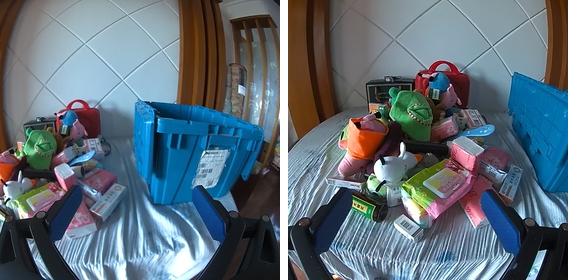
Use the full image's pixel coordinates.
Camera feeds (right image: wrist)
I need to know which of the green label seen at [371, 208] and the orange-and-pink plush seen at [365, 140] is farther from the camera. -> My answer is the orange-and-pink plush.
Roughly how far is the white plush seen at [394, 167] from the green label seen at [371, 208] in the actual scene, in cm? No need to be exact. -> Around 11 cm.
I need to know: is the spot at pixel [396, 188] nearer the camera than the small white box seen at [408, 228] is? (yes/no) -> No.
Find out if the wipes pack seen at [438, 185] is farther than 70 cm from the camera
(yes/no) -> No.
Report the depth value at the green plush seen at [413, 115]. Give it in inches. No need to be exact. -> Roughly 19 in from the viewpoint.
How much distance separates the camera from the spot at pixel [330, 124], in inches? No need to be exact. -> Approximately 29 in.
